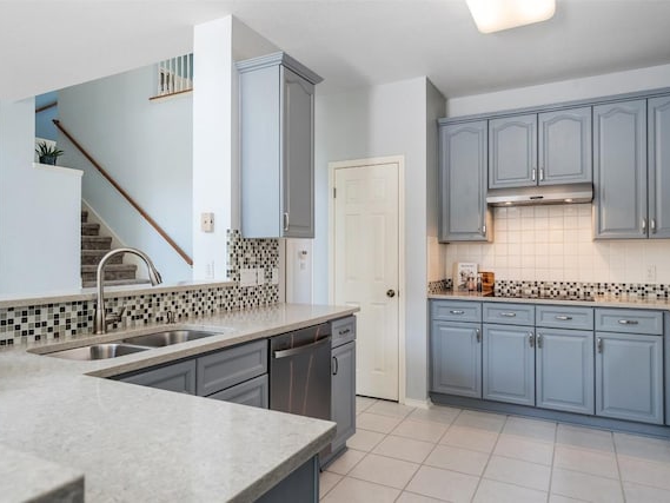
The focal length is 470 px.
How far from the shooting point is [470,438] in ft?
10.6

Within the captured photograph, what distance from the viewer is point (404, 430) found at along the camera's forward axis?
11.1 ft

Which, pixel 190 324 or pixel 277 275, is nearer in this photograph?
pixel 190 324

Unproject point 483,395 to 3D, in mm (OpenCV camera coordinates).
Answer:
(1182, 1147, 3764)

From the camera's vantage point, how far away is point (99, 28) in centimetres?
309

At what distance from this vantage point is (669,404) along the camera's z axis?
3.18m

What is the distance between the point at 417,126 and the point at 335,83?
2.71 ft

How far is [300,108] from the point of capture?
3.06 m

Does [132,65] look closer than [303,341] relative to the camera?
No

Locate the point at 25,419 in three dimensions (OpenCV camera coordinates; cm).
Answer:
(-67, 36, 100)

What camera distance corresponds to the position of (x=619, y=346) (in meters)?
3.34

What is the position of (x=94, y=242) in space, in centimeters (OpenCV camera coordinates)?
(-298, -12, 577)

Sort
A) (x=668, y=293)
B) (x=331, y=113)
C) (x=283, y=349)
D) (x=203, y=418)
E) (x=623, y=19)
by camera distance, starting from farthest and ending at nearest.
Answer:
(x=331, y=113)
(x=668, y=293)
(x=623, y=19)
(x=283, y=349)
(x=203, y=418)

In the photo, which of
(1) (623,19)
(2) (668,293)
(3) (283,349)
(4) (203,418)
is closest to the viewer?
(4) (203,418)

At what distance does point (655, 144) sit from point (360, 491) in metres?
3.17

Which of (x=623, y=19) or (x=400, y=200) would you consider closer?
(x=623, y=19)

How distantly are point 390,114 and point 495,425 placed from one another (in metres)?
2.65

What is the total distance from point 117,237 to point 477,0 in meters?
5.01

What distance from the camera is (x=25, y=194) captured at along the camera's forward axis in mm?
4598

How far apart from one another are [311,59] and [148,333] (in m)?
2.45

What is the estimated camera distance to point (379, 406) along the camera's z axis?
154 inches

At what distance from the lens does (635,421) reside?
3299 millimetres

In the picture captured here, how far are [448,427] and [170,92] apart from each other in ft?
15.6
